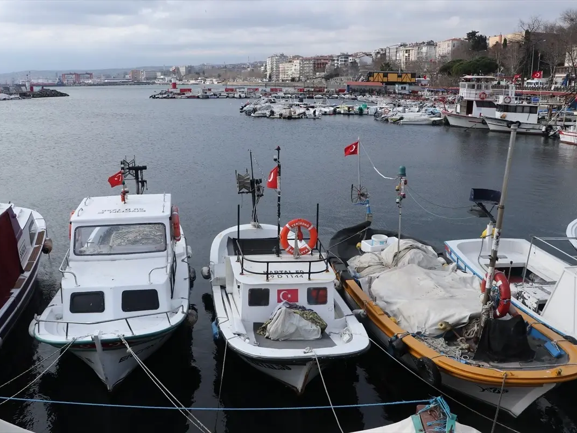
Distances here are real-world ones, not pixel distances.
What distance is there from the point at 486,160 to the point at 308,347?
1547 inches

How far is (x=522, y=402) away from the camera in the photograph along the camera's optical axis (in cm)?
1042

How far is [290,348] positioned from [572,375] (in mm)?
5649

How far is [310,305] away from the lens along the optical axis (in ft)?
39.0

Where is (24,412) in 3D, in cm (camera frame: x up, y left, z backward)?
(-437, 589, -1120)

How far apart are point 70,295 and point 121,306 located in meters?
1.18

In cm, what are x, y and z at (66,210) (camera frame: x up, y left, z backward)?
(34, 1224, -2766)

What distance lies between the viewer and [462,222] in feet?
85.1

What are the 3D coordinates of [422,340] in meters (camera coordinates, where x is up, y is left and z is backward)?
(-2.85, -3.07, -11.51)

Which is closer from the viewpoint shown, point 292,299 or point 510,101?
point 292,299

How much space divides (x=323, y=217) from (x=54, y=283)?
13.8 meters

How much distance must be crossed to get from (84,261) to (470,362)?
30.8ft

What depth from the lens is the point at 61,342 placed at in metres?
10.6

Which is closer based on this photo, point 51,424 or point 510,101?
point 51,424

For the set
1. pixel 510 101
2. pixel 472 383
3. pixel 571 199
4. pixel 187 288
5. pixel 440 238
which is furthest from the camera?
pixel 510 101

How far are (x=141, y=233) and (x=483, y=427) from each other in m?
9.44

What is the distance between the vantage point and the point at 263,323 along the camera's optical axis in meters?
11.9

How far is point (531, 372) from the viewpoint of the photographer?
9.96m

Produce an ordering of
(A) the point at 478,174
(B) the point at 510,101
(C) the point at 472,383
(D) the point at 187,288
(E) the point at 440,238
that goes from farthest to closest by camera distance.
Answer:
(B) the point at 510,101 → (A) the point at 478,174 → (E) the point at 440,238 → (D) the point at 187,288 → (C) the point at 472,383

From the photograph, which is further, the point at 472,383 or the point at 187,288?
the point at 187,288

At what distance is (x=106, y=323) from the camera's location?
37.5 feet

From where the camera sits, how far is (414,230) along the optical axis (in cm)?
2448

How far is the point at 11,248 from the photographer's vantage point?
1454cm
